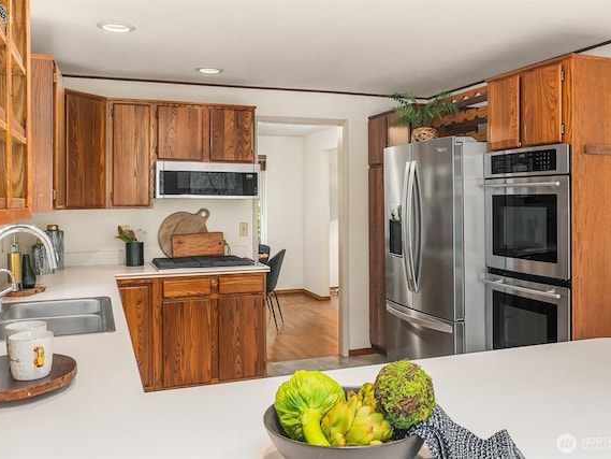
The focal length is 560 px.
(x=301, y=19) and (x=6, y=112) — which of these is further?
(x=301, y=19)

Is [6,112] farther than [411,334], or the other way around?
[411,334]

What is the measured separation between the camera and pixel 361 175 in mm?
5046

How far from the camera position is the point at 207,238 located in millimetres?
4575

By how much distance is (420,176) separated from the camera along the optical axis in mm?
3730

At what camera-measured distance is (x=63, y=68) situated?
4.06m

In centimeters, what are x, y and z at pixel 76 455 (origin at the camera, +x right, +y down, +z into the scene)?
(-42, 42, 105)

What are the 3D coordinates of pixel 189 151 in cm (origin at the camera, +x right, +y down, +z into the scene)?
(-88, -59, 429)

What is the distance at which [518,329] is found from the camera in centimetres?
317

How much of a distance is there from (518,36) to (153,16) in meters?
2.03

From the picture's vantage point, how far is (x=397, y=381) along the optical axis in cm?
85

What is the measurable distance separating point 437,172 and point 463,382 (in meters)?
2.28

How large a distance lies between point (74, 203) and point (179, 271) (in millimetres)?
828

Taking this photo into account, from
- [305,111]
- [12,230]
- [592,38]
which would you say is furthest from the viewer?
[305,111]

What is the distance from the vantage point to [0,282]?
3.34m

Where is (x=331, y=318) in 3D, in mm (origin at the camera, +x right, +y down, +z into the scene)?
(307, 1058, 6704)

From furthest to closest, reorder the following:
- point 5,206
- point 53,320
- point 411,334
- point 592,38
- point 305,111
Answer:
point 305,111
point 411,334
point 592,38
point 53,320
point 5,206

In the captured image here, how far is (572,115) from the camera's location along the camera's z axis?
9.21 ft

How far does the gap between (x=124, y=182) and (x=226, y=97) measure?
1.12m

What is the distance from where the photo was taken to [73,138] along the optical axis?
3.79m

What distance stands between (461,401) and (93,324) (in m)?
1.98

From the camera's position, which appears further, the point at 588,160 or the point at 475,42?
the point at 475,42

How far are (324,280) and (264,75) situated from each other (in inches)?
165
